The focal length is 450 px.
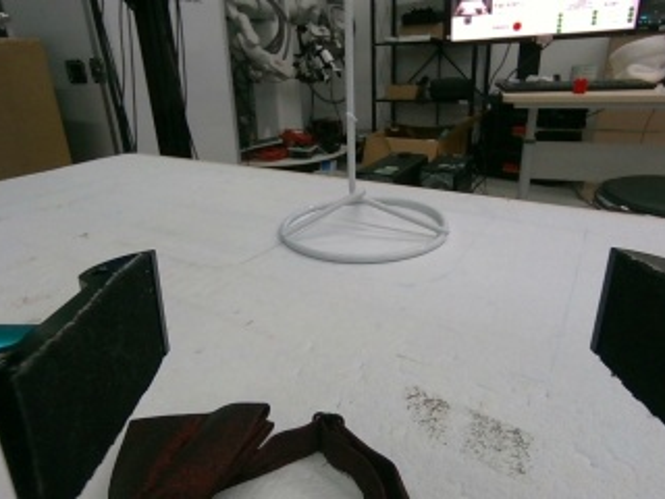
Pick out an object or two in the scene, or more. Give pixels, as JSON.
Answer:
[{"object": "bow tie", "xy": [254, 454]}]

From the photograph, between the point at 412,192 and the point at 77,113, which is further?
the point at 77,113

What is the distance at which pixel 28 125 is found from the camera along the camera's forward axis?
5.766ft

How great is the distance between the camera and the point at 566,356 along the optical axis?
214 mm

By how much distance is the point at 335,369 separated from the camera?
0.213m

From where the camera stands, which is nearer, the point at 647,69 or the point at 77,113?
the point at 647,69

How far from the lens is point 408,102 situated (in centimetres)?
324.5

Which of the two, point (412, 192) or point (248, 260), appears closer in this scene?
point (248, 260)

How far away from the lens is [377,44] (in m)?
3.127

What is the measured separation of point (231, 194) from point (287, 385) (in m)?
0.317

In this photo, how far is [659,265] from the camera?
0.081 meters

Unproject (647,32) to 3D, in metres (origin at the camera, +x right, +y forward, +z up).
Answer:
(1.062, 1.518, 0.733)

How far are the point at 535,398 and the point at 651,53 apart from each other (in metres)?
1.764

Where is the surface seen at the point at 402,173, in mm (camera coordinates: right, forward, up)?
(261, 1699, 285)

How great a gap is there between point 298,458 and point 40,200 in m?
0.471

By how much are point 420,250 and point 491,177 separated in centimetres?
274.5

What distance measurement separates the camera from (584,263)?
305mm

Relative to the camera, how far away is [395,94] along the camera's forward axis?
325.6 cm
